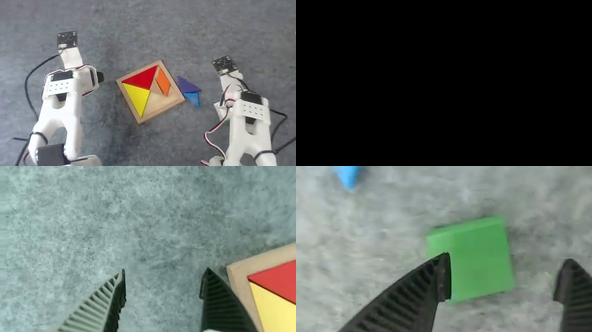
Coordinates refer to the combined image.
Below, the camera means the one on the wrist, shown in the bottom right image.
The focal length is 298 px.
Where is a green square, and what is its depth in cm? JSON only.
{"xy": [471, 256], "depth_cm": 13.7}
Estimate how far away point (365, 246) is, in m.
0.14
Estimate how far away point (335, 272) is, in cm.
13.9
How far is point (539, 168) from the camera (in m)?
0.14
